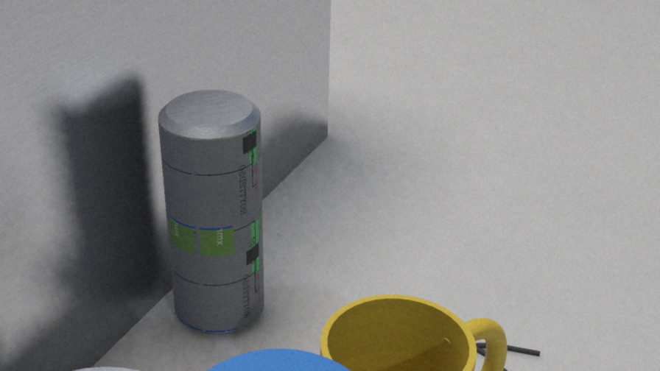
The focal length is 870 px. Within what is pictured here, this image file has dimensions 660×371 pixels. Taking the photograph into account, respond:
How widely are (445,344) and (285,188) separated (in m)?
0.274

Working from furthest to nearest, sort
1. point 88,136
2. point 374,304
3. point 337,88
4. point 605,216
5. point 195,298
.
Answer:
point 337,88, point 605,216, point 195,298, point 88,136, point 374,304

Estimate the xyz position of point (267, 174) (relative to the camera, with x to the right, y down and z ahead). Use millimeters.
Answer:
(-45, -8, 625)

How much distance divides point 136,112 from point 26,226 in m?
0.090

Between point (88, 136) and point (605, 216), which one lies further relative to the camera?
point (605, 216)

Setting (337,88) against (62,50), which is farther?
(337,88)

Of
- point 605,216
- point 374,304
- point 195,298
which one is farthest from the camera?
point 605,216

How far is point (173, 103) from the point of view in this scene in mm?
457

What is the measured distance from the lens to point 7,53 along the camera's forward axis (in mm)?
364

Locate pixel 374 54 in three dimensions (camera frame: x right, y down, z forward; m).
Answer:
(0.044, -0.131, 0.868)

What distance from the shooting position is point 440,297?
1.767 ft

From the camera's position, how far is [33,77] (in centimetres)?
38.2

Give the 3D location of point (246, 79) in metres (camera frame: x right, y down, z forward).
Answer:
(-0.054, -0.068, 0.562)

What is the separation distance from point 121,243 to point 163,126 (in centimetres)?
7.5

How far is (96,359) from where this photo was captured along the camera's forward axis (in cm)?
48.1

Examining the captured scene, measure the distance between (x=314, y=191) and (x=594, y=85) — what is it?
0.327 metres

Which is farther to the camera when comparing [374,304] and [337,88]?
[337,88]

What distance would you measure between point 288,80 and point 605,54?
16.02 inches

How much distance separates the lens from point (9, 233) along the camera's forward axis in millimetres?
391

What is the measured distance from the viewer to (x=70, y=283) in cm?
44.2

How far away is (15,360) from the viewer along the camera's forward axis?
0.417 metres

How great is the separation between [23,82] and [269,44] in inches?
9.02

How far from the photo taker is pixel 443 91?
2.612ft
